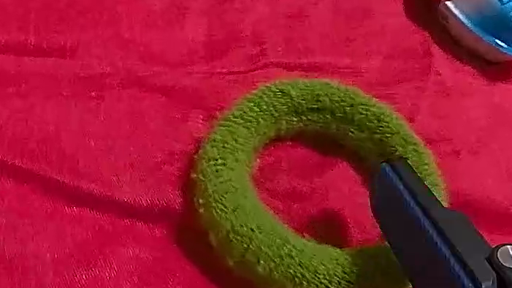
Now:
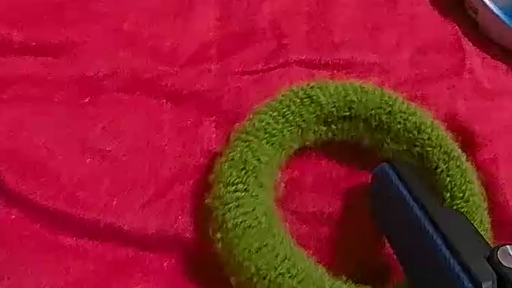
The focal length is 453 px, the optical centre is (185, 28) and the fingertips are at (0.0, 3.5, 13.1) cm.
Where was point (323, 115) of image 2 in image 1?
[293, 107]
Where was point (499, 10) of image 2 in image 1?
[467, 19]
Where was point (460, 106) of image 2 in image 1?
[425, 104]
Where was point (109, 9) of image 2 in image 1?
[112, 18]
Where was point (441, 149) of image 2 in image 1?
[402, 137]
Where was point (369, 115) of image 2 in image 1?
[334, 107]
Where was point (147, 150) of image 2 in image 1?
[142, 136]
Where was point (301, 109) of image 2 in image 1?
[274, 101]
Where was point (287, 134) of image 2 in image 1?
[262, 122]
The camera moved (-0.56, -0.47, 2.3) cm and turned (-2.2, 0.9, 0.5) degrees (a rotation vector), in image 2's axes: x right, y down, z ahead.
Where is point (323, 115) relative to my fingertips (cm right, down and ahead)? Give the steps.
Same point in image 1: (293, 107)
Lens distortion: small
With the camera's turn undone = (293, 107) rotated by (2.2, -0.9, -0.5) degrees = (285, 88)
Parallax in x = 285 − 323 = -38 px
Pixels from centre = 285 − 185 = 100 px
Depth = (focal length × move right − pixels from centre × move ahead) ÷ parallax = (453 × (-0.56) − 100 × 2.3) ÷ (-38) = (-253.68 − 230) ÷ (-38) = -483.68 ÷ (-38) = 12.7 cm
Right of the camera ≈ 4.0 cm
Down from the camera ≈ 2.6 cm
From the fingertips = (right, down, depth) − fingertips = (4.0, 2.6, 12.7) − (0.0, 3.5, 13.1) = (4.0, -0.9, -0.4) cm
Between the fingers? maybe
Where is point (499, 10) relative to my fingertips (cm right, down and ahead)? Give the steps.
Same point in image 1: (467, 19)
Lens distortion: too large to triangulate
Depth by eye ≈ 14.6 cm
Right of the camera ≈ 12.3 cm
Down from the camera ≈ -0.7 cm
From the fingertips = (right, down, depth) − fingertips = (12.3, -0.7, 14.6) − (0.0, 3.5, 13.1) = (12.3, -4.2, 1.5) cm
Between the fingers? no
